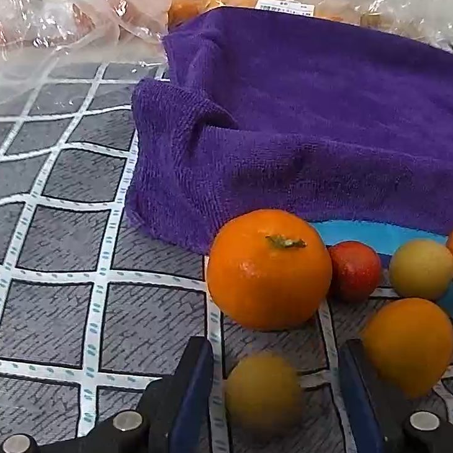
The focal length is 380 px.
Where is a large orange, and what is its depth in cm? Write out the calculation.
Location: (269, 270)
Edge pixels: (209, 259), (330, 280)
Apparent span = √((330 − 209)² + (280 − 259)²) = 123 px
True span ≈ 4.0 cm
Distance = focal length × true span ÷ apparent span = 380 × 4.0 ÷ 123 = 12.4 cm
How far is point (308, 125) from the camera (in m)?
0.216
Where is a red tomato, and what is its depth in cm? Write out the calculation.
Location: (355, 262)
Edge pixels: (355, 240), (356, 301)
Apparent span = √((356 − 355)² + (301 − 240)²) = 61 px
True span ≈ 2.3 cm
Distance = focal length × true span ÷ apparent span = 380 × 2.3 ÷ 61 = 14.3 cm
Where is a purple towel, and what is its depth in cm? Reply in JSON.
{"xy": [307, 116], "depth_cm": 22.3}
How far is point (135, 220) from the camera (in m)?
0.145
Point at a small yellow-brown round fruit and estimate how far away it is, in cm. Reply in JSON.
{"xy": [421, 267], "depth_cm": 14.3}
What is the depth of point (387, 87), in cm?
28.2
